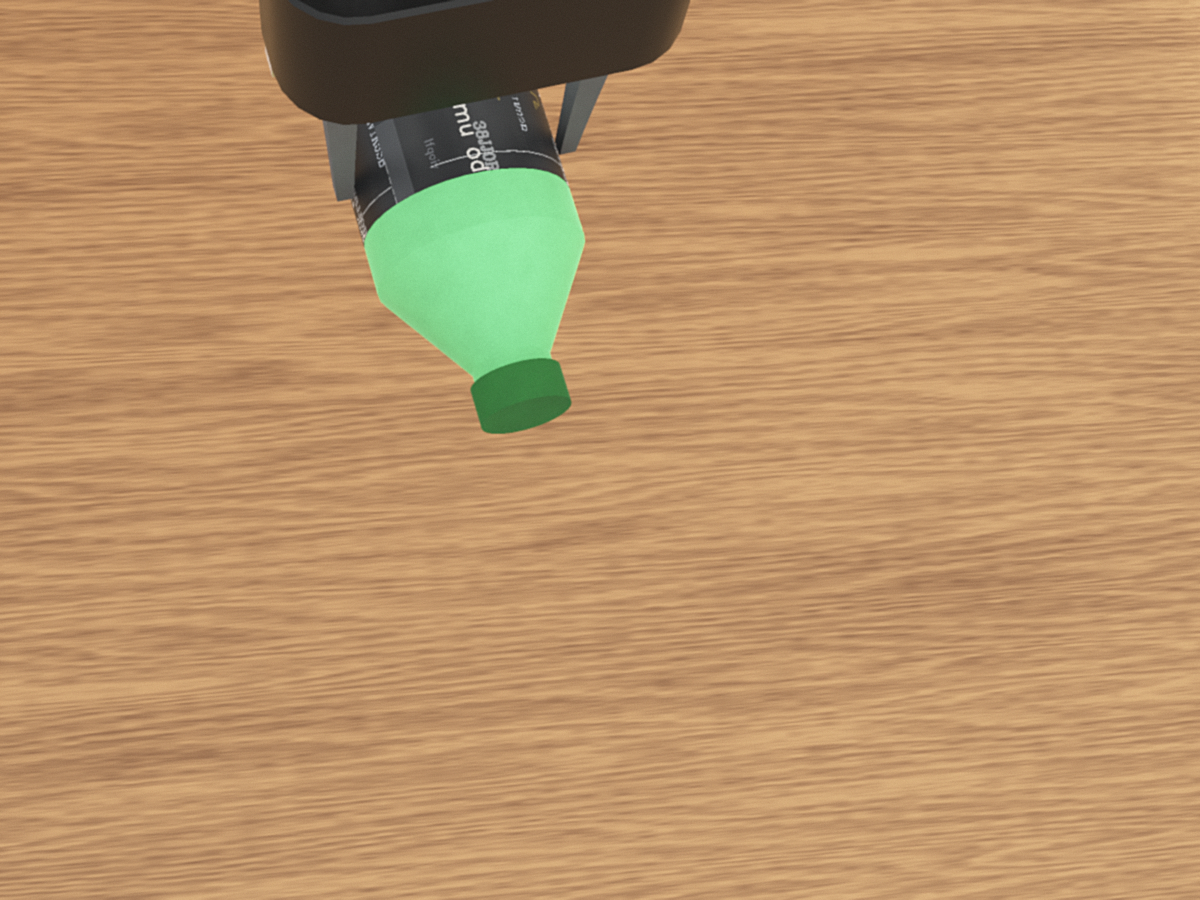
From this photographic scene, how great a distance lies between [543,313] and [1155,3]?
1.219 meters

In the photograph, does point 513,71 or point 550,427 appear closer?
point 513,71

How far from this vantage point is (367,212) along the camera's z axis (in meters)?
0.615

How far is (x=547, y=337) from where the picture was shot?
0.613 meters

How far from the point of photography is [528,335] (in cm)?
60.6

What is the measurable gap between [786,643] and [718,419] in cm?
18.2

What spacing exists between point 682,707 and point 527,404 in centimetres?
84.2

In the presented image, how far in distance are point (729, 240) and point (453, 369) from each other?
0.818 ft

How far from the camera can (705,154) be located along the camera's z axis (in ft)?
5.125

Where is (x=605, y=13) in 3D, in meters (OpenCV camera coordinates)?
(0.001, -0.115, 0.506)

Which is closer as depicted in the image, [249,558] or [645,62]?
[645,62]

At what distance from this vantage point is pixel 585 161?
1.546 metres

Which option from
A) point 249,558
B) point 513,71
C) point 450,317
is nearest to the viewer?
point 513,71

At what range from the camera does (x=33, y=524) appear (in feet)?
4.574

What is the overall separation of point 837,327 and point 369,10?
108.1 cm

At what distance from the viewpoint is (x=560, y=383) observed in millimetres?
607

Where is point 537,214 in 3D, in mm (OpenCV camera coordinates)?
(-20, -74, 601)

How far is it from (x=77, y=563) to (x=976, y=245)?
75.0cm

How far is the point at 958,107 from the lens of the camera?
1.608 m

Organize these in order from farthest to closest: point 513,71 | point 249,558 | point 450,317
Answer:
point 249,558 → point 450,317 → point 513,71

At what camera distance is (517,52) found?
0.512 metres

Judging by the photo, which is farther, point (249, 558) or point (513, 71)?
point (249, 558)

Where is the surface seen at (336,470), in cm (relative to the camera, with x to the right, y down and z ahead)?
(-19.7, 1.5, 143.7)
